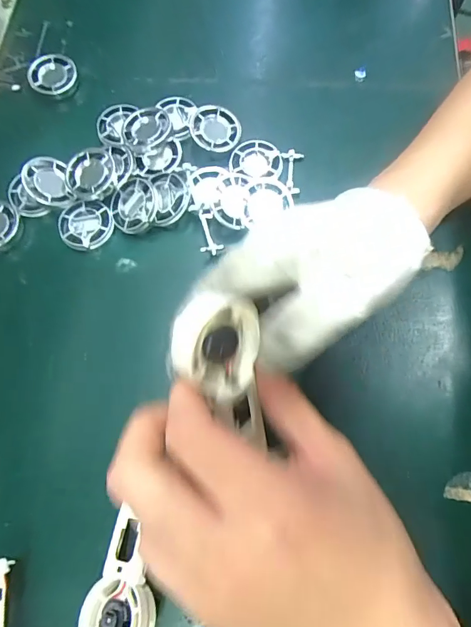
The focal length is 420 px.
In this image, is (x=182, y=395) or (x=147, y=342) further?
(x=147, y=342)

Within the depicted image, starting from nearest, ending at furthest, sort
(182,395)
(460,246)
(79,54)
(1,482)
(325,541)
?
(325,541)
(182,395)
(1,482)
(460,246)
(79,54)

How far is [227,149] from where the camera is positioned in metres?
0.319

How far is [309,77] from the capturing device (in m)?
0.352

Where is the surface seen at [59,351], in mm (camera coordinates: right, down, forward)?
(-119, 26, 282)

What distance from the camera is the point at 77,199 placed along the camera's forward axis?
303 millimetres

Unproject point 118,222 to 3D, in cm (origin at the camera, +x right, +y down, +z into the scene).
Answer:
(-8.4, -6.5, 30.0)

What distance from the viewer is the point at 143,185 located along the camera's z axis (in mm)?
297

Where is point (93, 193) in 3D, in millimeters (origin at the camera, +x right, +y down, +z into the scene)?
(-102, -87, 301)

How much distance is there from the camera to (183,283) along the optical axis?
30.0 centimetres

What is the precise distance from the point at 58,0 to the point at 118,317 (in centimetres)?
33.4

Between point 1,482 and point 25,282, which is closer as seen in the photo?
point 1,482

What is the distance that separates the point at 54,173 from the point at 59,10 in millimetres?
206

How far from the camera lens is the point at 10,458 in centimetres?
26.0

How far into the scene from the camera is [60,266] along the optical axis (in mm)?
298

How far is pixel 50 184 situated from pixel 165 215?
9.0 cm

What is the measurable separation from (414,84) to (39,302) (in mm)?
341

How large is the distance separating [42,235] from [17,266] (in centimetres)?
2.8

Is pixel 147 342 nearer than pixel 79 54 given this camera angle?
Yes

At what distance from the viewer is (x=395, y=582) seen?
0.495 ft

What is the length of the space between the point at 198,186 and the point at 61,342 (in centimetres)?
14.5

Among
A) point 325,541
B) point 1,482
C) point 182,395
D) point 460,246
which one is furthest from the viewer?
point 460,246

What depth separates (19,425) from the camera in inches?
10.49
